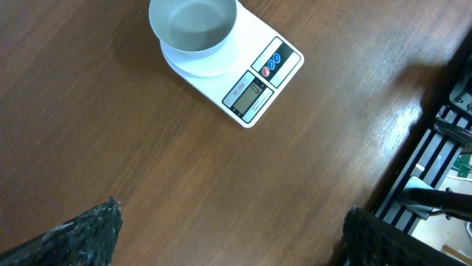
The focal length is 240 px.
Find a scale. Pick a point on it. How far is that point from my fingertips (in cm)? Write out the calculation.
Where the fingertips would meet: at (233, 218), depth ≈ 9.5 cm
Scale: at (241, 77), depth ≈ 37.8 cm
Ahead = object depth - fingertip depth = 37.8 - 9.5 = 28.3 cm
Right of the fingertips ≈ 0.9 cm
Down from the fingertips ≈ -12.2 cm
Total distance = sqrt(ahead^2 + right^2 + down^2) = sqrt(28.3^2 + 0.9^2 + (-12.2)^2) = 30.8 cm
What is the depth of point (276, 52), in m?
0.386
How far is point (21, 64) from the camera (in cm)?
40.3
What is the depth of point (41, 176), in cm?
37.9
